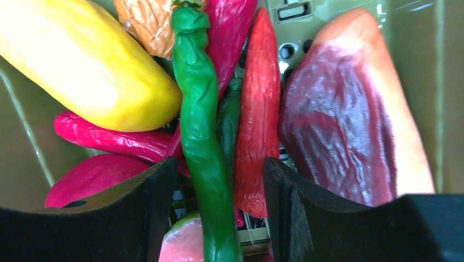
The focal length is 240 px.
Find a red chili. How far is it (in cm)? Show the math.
Position in the image: (258, 136)
Edge pixels: (251, 215), (270, 21)
Apparent span = sqrt((270 - 251)**2 + (215 - 21)**2) = 195 px
Actual span ~ 13.1 cm
Distance from the camera = focal length * actual span / apparent span = 240 * 13.1 / 195 = 16.1 cm
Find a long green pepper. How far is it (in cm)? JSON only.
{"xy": [192, 64], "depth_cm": 13.1}
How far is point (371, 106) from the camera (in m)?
0.146
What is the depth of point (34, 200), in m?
0.150
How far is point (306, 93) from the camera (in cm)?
15.0
